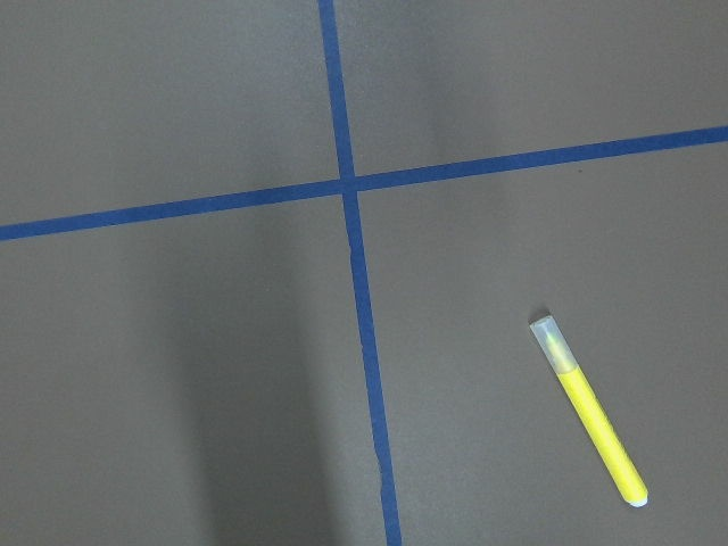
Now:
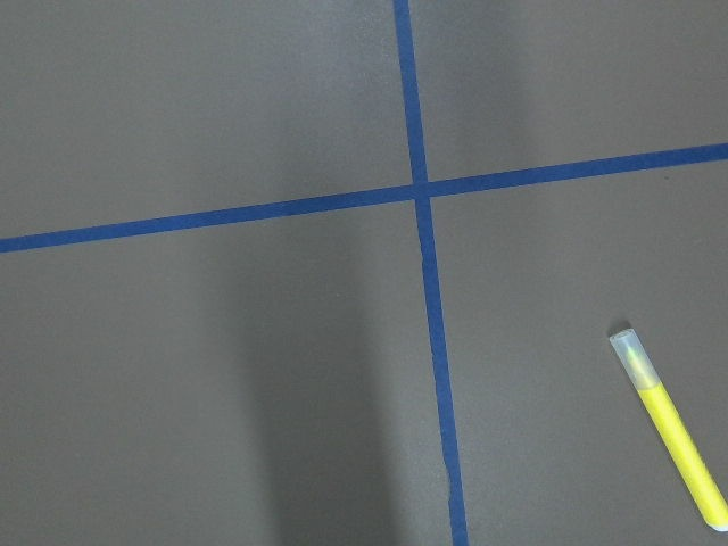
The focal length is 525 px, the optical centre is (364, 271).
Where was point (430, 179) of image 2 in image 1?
[357, 173]
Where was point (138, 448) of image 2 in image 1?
[63, 452]
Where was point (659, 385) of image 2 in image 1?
[576, 368]
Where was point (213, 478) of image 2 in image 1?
[142, 479]
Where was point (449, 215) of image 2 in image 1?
[376, 209]
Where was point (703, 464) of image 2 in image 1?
[619, 444]
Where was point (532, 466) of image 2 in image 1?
[461, 453]
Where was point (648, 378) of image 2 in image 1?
[567, 362]
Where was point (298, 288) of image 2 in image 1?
[227, 283]
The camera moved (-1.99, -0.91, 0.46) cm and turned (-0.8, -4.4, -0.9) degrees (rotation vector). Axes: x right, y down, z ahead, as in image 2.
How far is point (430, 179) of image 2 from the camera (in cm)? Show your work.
Match in image 1: (357, 173)
Lens distortion: small
Without the rotation = (357, 173) rotated by (0.8, 4.4, 0.9) degrees = (399, 165)
Parallax in x = 399 - 430 = -31 px
Pixels from centre = 399 - 364 = 35 px
Depth = (focal length · move right - pixels from centre · move ahead) / parallax = (525 · (-1.99) - 35 · 0.46) / (-31) = (-1044.75 - 16.1) / (-31) = -1060.85 / (-31) = 34.2 cm
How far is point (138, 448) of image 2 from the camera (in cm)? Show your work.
Match in image 1: (63, 452)
Lens distortion: small
Without the rotation = (63, 452) rotated by (0.8, 4.4, 0.9) degrees = (113, 433)
Parallax in x = 113 - 138 = -25 px
Pixels from centre = 113 - 364 = -251 px
Depth = (focal length · move right - pixels from centre · move ahead) / parallax = (525 · (-1.99) - (-251) · 0.46) / (-25) = (-1044.75 - (-115.46)) / (-25) = -929.29 / (-25) = 37.2 cm
